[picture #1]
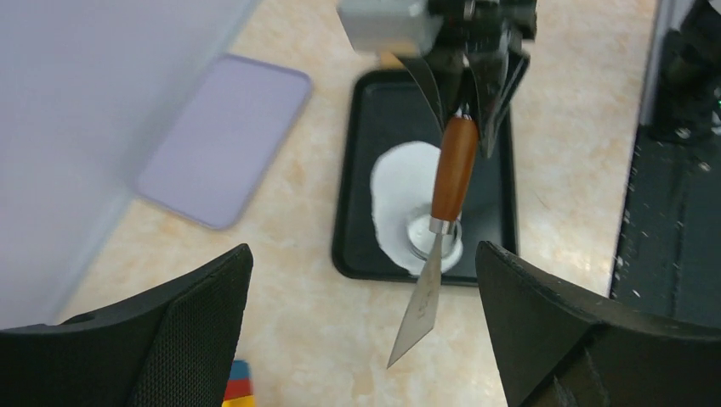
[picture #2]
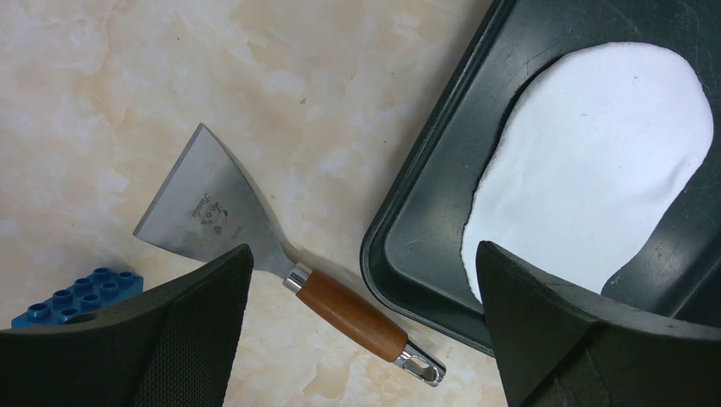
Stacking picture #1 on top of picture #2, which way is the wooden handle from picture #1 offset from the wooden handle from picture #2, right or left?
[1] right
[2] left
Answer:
[1] right
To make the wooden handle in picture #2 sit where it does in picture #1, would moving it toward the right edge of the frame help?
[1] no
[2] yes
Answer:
[2] yes
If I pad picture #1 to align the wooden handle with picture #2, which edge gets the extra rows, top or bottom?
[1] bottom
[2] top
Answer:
[2] top
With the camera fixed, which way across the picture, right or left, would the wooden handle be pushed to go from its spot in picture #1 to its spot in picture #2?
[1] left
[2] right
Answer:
[1] left
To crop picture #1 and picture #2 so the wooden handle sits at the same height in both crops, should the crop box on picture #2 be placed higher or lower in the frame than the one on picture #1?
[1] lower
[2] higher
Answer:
[1] lower
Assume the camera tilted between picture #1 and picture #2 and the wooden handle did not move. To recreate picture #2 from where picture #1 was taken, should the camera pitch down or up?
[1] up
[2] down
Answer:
[1] up
